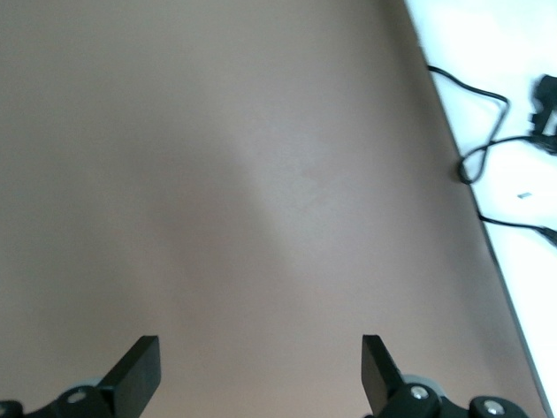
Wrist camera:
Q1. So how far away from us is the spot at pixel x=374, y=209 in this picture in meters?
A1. 0.418 m.

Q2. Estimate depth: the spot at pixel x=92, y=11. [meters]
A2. 0.383 m.

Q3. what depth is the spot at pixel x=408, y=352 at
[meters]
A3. 0.438 m.

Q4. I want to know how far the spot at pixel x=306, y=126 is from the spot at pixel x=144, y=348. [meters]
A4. 0.319 m.

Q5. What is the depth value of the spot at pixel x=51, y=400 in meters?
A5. 0.428 m.

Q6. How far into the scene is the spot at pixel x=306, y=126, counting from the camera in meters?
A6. 0.403 m.

